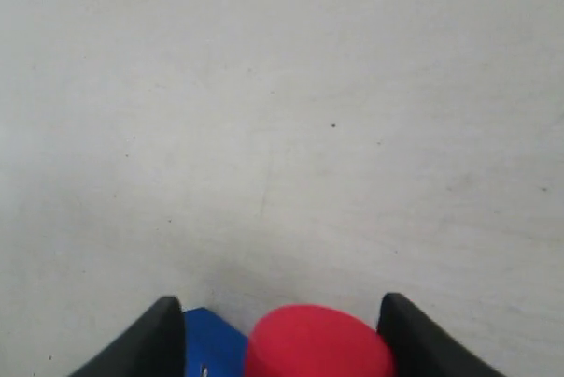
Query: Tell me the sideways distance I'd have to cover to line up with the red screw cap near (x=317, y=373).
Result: right 0.8 cm
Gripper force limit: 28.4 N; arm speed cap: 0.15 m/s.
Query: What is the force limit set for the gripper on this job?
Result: 28.4 N
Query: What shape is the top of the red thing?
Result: Its top is smoothly rounded, like a dome.
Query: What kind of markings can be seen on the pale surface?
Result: It has a scattering of small dark specks and some faint streaks.
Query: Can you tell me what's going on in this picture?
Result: A rounded red object and a flat-looking blue one sit between two dark gripper fingers at the bottom edge, with a pale, speckled surface filling the rest of the view.
